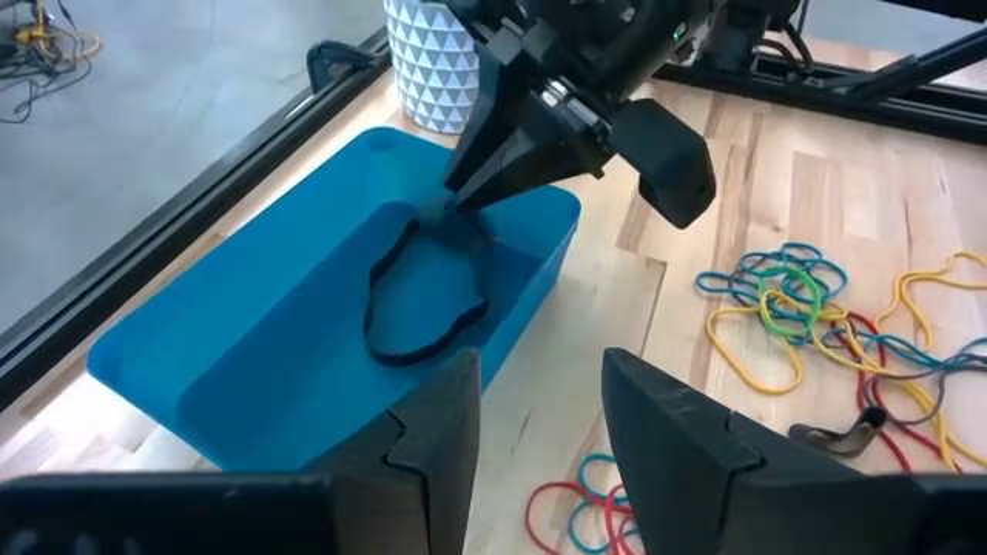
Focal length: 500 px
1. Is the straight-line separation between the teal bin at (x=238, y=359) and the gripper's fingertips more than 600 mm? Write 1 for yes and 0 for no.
0
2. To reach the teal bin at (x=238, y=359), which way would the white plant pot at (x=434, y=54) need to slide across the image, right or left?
left
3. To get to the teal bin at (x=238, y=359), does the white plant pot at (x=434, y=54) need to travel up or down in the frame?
down
